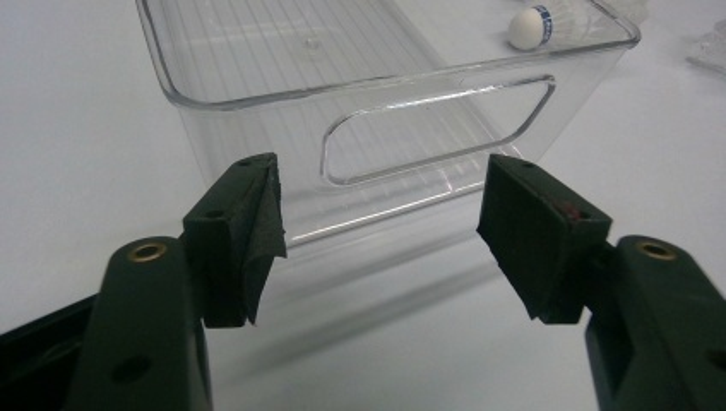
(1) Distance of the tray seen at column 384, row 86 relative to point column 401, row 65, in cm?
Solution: Looks like 14.5 cm.
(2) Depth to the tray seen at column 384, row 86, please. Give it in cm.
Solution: About 9.3 cm from the camera.
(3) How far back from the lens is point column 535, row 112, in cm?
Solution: Point column 535, row 112 sits about 14.3 cm away.
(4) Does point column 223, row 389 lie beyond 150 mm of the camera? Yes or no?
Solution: No.
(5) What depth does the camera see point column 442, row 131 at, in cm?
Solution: About 19.9 cm from the camera.
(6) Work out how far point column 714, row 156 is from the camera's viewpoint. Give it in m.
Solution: Roughly 0.224 m.
